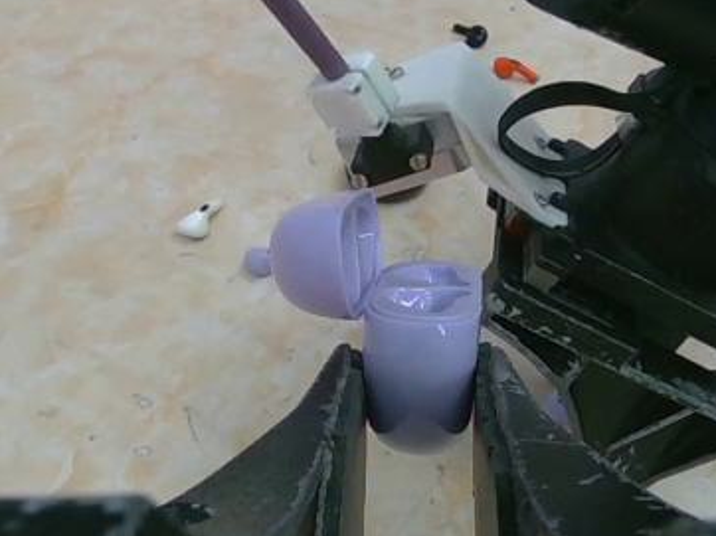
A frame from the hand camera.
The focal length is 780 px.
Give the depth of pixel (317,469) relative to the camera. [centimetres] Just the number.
9.0
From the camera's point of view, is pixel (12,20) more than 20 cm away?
yes
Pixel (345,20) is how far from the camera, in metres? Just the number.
0.584
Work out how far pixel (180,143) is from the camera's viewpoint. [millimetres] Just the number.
471
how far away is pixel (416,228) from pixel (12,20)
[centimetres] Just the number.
35.5
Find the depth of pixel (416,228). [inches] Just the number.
16.6
